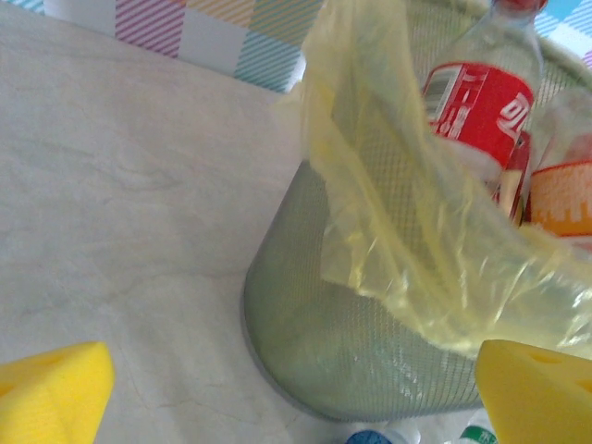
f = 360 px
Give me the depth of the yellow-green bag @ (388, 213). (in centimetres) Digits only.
13.5
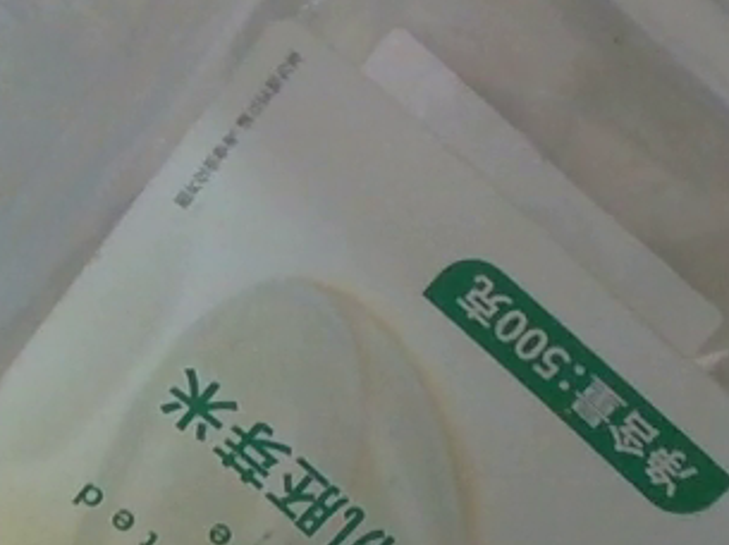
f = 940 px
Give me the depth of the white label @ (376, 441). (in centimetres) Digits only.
9.2
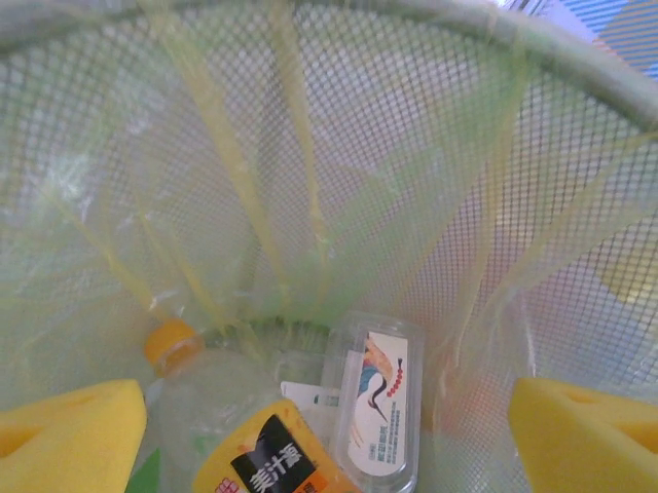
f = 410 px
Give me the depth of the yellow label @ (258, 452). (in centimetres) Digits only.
18.3
